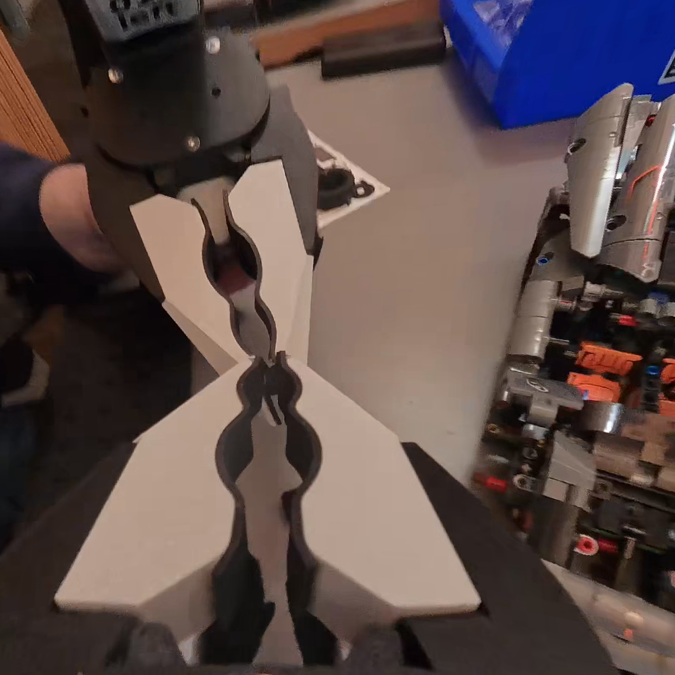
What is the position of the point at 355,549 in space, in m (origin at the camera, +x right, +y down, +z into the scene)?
(0.002, 0.035, 0.069)

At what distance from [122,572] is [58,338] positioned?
11.68 inches

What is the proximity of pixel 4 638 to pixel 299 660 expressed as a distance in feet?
0.580

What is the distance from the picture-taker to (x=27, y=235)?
0.291m

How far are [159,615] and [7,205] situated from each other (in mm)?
337

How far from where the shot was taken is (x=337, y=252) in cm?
36.2

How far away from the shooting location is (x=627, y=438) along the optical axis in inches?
8.09

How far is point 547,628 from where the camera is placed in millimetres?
61

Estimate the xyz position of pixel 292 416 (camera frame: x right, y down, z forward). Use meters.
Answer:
(-0.012, 0.019, 0.102)

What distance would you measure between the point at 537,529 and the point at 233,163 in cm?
19.1

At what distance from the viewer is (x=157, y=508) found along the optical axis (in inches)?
2.78

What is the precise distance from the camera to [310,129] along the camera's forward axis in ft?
1.577

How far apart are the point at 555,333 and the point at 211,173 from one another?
19.7 cm

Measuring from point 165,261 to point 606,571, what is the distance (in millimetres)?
222

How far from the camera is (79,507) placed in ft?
0.224

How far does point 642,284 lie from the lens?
242 millimetres

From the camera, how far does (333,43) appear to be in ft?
1.800

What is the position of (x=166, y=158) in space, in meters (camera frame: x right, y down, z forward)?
(-0.068, -0.068, 0.172)
